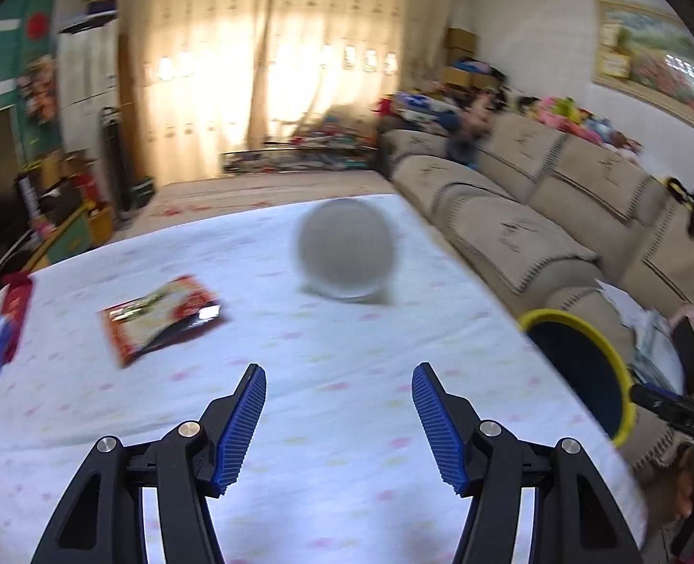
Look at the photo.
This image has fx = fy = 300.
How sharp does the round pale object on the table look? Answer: Quite blurry
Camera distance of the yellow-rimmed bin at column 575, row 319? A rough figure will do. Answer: 35 cm
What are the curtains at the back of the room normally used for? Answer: They are used to block or soften light from a window and give privacy.
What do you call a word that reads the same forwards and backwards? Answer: A palindrome
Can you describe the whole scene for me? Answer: Two black gripper fingers with blue ridged pads reach over a table covered in a white cloth with small coloured marks. On the cloth are a colourful packet and a blurry pale round object. Behind it are a beige sofa topped with soft toys and a window with glowing curtains.
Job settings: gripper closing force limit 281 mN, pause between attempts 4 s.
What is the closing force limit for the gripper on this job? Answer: 281 mN
